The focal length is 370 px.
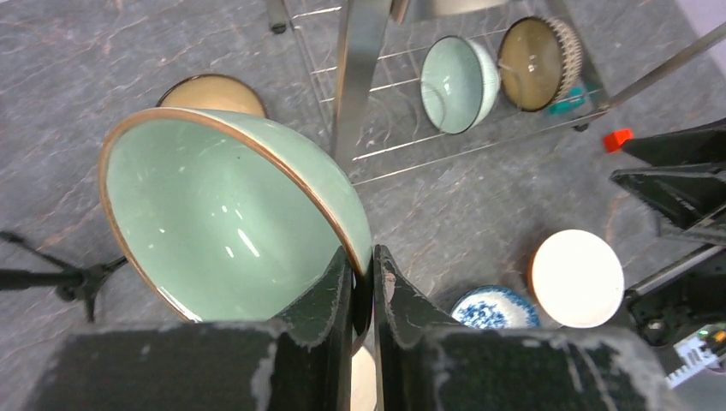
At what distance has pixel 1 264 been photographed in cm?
42.3

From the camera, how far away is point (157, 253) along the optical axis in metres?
0.170

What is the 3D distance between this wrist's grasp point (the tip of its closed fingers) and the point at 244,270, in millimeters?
71

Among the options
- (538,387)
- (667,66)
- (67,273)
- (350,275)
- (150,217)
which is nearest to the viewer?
(538,387)

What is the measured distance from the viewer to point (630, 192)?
36.8 centimetres

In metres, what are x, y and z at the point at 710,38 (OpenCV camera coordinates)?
(0.334, -0.165, 0.360)

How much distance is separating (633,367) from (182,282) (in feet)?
0.602

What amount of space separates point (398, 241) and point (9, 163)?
0.490 meters

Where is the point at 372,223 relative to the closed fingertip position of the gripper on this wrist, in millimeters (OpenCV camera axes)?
(7, 3, 335)

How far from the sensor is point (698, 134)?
1.198ft

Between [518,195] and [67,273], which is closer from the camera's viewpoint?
[67,273]

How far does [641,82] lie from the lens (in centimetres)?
43.1

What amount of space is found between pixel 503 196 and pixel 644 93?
0.982 ft

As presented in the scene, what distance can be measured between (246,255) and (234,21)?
0.457 m

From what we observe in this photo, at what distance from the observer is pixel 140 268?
0.168m

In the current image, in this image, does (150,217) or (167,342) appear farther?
(150,217)

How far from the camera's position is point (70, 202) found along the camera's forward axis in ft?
1.470

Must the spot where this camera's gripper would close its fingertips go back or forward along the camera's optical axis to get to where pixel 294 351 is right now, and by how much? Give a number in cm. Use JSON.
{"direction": "back", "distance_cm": 11.4}

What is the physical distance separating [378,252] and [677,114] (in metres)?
0.672

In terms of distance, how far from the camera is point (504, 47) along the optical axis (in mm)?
484

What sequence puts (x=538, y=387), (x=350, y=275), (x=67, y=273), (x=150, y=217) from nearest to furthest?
(x=538, y=387) < (x=350, y=275) < (x=150, y=217) < (x=67, y=273)

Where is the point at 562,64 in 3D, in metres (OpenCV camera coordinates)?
(0.215, -0.158, 0.408)

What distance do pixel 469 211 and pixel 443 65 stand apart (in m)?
0.192

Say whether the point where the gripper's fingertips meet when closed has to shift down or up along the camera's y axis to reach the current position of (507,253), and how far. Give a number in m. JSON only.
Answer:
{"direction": "down", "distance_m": 0.044}

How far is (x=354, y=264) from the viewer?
0.117 meters

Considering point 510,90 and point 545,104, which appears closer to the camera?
point 545,104

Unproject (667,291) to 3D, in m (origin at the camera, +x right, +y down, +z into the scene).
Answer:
(0.409, 0.116, 0.501)
